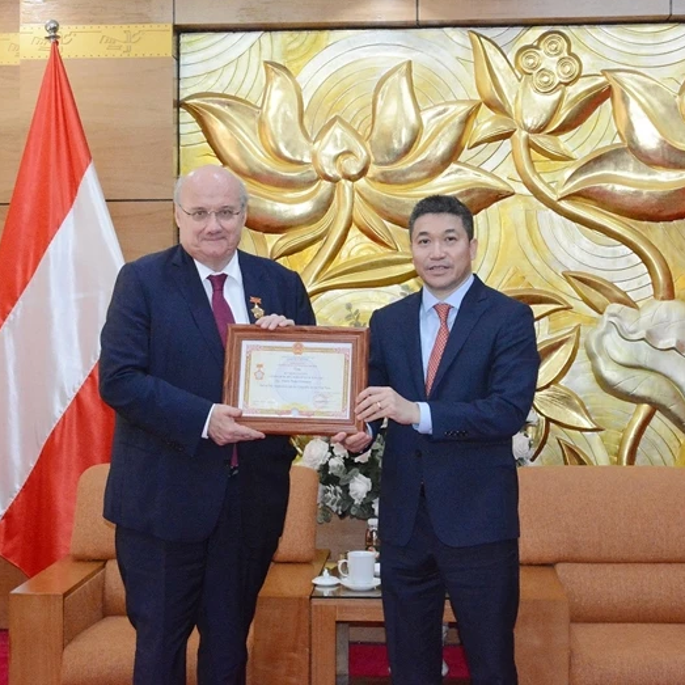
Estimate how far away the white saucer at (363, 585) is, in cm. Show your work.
Edge pixels: (340, 584), (380, 585)
Physical size ≈ 12.6 cm
Size in the image = √((380 - 340)² + (585 - 584)²) = 40 px
Focal length ≈ 1110 px
Distance from the camera = focal length · physical size / size in the image = 1110 · 12.6 / 40 = 349.6 cm
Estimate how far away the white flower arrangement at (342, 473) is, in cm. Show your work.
Edge pixels: (324, 437), (324, 523)
Physical size ≈ 30.3 cm
Size in the image = 523 - 437 = 86 px
Distance from the camera = focal length · physical size / size in the image = 1110 · 30.3 / 86 = 391.1 cm
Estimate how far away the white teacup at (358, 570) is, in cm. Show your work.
Edge pixels: (358, 550), (358, 590)
Physical size ≈ 12.7 cm
Size in the image = 590 - 550 = 40 px
Distance from the camera = focal length · physical size / size in the image = 1110 · 12.7 / 40 = 352.4 cm
